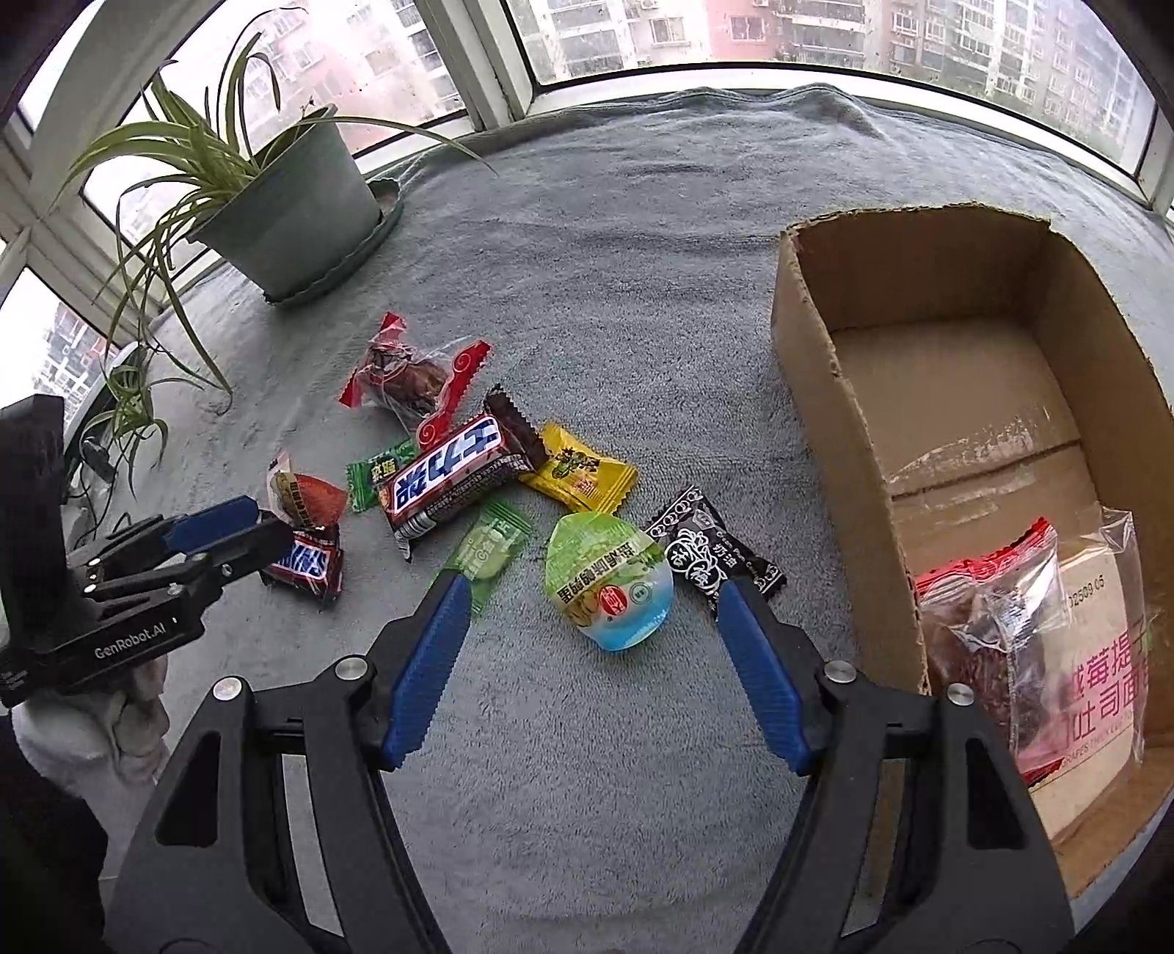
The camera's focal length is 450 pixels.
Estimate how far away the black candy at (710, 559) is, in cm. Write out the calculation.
Actual span ≈ 2.2 cm
Opposite edges: (687, 582), (734, 536)
Span in the image = √((734 − 687)² + (582 − 536)²) = 66 px
Distance from the camera = focal length × actual span ÷ span in the image = 450 × 2.2 ÷ 66 = 15.0 cm
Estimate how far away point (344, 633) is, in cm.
17.7
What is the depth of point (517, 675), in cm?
15.4
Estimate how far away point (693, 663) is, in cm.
14.2
